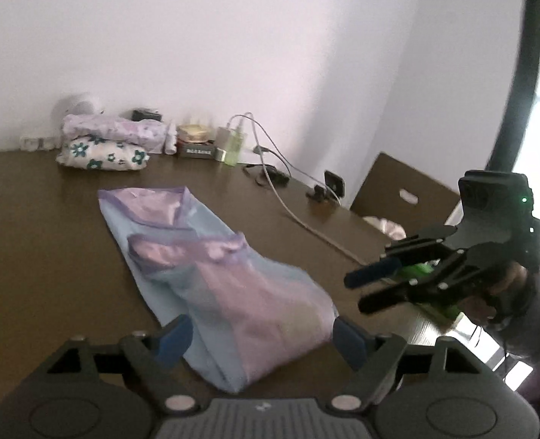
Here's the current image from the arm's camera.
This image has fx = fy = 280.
How far does the surface at (x=147, y=343) lie from the point of view of this shot? Report lengths in inches.
The camera is 3.6 in from the surface at (x=147, y=343).
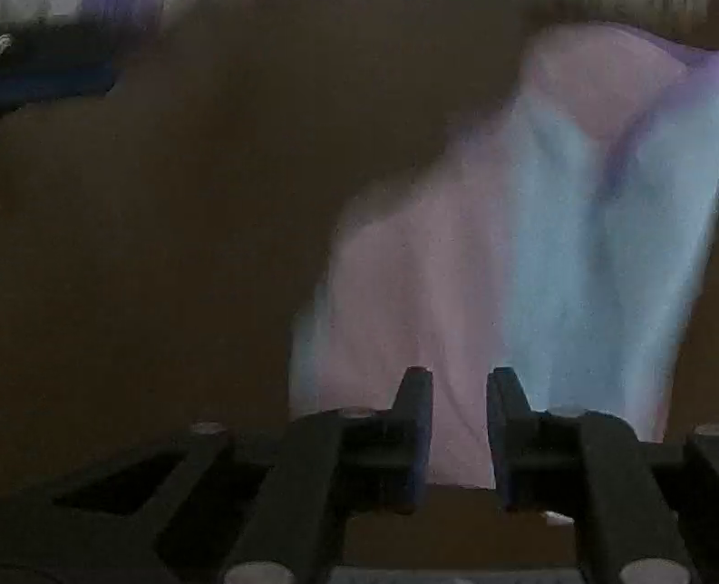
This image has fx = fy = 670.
How far does the surface at (x=368, y=536) lie from the point of view of this shot? Report lengths in inches.
The camera is 9.1 in from the surface at (x=368, y=536).
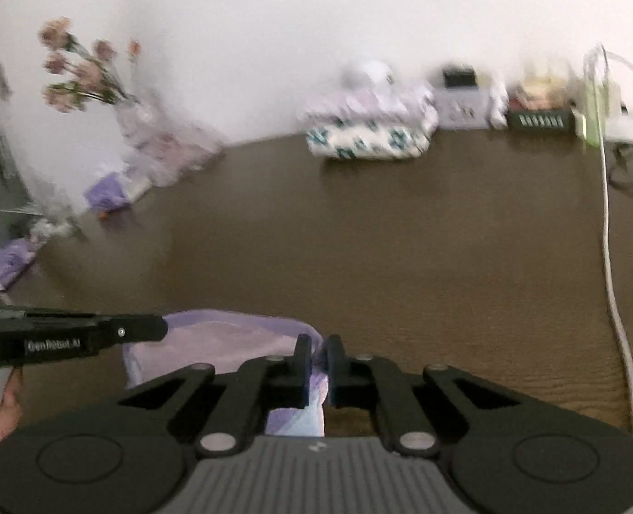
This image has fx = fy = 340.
How far does the surface at (x=298, y=210) lie from the point of view of this shot? Report lengths in inches.
The camera is 15.7 in from the surface at (x=298, y=210).
